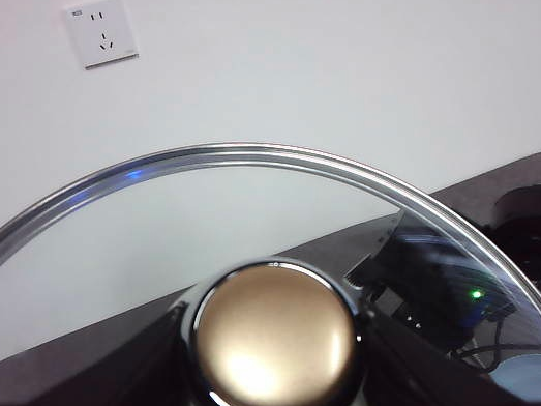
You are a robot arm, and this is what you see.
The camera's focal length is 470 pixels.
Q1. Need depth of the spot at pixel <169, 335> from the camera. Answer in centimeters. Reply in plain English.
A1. The estimated depth of the spot at pixel <169, 335> from the camera is 10.5 centimeters.

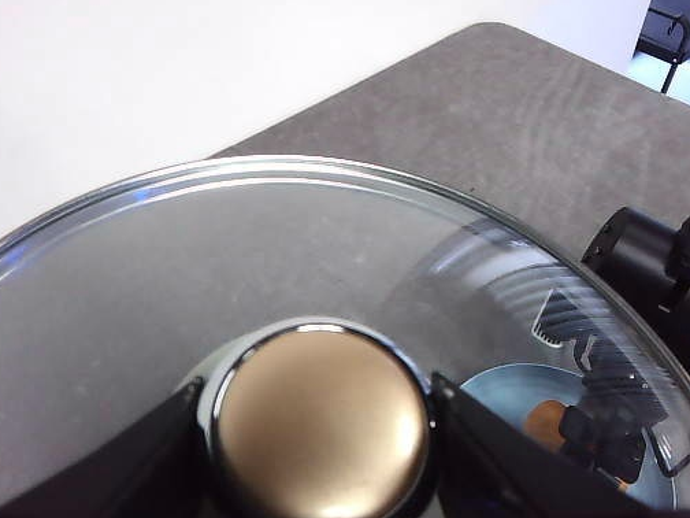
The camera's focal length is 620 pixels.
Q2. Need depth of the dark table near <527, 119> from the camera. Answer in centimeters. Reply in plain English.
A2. The estimated depth of the dark table near <527, 119> from the camera is 92.1 centimeters.

